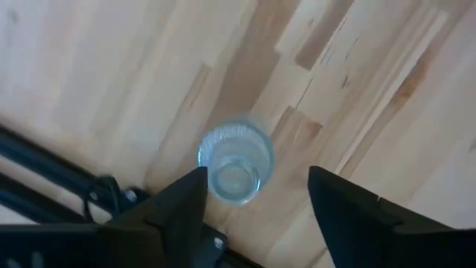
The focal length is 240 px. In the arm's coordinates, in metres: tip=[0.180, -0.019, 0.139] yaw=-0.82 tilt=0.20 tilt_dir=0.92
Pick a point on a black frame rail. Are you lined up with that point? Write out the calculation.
Black frame rail: at (44, 161)
Spot straight below the gripper: (254, 132)
Gap right in the picture ≈ -0.228 m
Gap up in the picture ≈ -0.028 m
Picture right, in the arm's axes = (cos(yaw), sin(yaw)) = (cos(-0.82), sin(-0.82)) = (0.682, -0.731)
Picture up, in the arm's axes = (-sin(yaw), cos(yaw)) = (0.731, 0.682)
Move = gap right * picture right + gap up * picture up = -0.228 * (0.682, -0.731) + (-0.028) * (0.731, 0.682) = (-0.176, 0.148) m
New position = tip + move = (0.180, -0.019) + (-0.176, 0.148) = (0.004, 0.129) m
Length of the move = sqrt((-0.176)^2 + 0.148^2) = 0.230 m
Lined up (within 0.02 m)? 0.230 >= 0.02, so no
